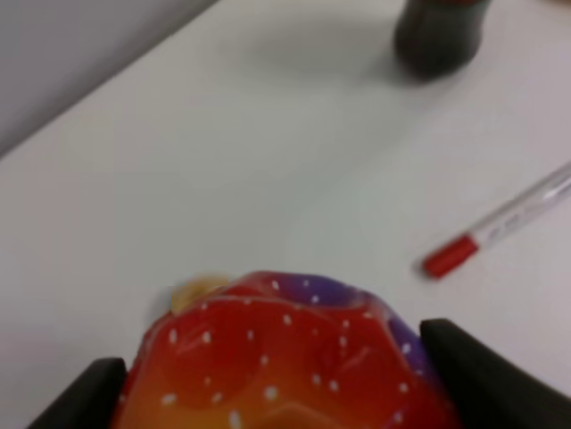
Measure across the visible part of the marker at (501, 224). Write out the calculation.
Actual size ≈ 1.9 cm
Edges: (493, 211), (508, 235)
Apparent size = √((508 − 493)² + (235 − 211)²) = 28 px
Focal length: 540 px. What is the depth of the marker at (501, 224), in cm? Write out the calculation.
Distance from the camera = focal length × actual size ÷ apparent size = 540 × 1.9 ÷ 28 = 36.6 cm
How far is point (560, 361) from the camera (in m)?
0.346
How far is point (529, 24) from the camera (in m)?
0.407
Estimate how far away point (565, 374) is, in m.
0.344
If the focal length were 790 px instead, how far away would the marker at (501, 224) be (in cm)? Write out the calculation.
Distance from the camera = focal length × actual size ÷ apparent size = 790 × 1.9 ÷ 28 = 53.6 cm
